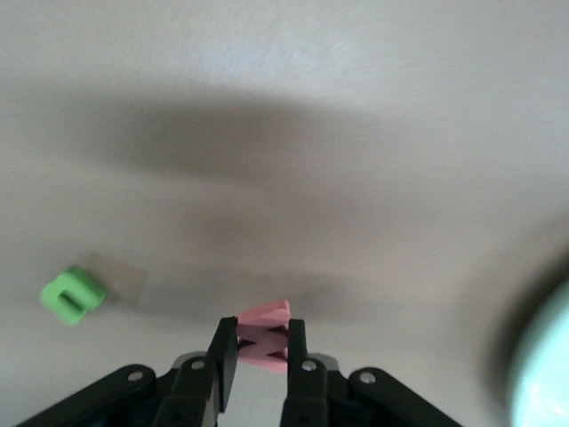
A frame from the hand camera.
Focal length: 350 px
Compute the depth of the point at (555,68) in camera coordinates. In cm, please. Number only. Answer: 15.7
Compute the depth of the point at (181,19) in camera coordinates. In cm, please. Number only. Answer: 14.2
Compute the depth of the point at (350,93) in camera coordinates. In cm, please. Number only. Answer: 15.6
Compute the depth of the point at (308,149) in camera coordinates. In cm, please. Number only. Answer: 16.3
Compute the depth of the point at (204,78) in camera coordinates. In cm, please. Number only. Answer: 15.0
